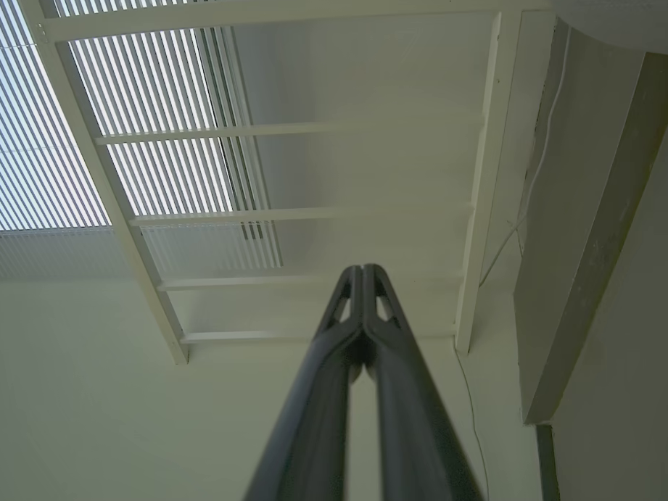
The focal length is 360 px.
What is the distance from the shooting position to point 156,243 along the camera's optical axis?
995mm

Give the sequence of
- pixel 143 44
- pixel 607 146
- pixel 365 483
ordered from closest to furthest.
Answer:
pixel 607 146
pixel 143 44
pixel 365 483

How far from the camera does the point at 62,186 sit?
1085 millimetres

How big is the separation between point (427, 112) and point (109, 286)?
1105 mm

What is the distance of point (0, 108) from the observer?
94.6 cm

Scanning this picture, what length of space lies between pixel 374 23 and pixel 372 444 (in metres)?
1.04

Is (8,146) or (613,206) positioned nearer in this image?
(613,206)

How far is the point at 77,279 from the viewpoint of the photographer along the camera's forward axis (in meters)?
1.25

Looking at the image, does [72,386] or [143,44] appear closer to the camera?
[143,44]

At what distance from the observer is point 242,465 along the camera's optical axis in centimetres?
98.2

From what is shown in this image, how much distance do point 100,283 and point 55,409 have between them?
39.2 cm

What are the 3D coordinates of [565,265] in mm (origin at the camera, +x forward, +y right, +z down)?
(724, 492, 33)

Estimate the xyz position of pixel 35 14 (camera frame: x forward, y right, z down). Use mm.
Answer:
(631, -541, -428)

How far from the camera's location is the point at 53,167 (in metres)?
1.05

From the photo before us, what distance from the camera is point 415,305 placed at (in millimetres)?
1036

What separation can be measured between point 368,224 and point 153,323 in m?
0.73

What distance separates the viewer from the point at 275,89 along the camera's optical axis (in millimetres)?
828

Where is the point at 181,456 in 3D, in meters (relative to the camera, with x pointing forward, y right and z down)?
(1.004, -0.425, 0.578)

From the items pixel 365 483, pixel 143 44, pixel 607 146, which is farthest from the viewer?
pixel 365 483

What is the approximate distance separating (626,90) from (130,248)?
1.04 metres

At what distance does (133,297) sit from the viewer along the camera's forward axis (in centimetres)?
115.7

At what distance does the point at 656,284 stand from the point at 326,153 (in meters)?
0.76
